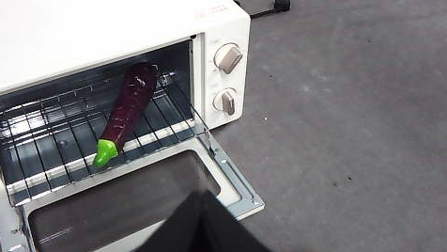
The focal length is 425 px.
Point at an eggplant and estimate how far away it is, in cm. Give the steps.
Pixel: (126, 114)
Endpoints: (112, 110), (137, 121)
Size in the image = sqrt((137 - 112)^2 + (121 - 110)^2) = 27 px
Physical size: about 3.4 cm
Distance from the camera = focal length * physical size / size in the image = 425 * 3.4 / 27 = 53.5 cm
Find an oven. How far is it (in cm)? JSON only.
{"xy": [72, 5], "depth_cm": 53.0}
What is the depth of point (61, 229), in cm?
54.4
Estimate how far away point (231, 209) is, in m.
0.51
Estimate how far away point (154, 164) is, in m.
0.61
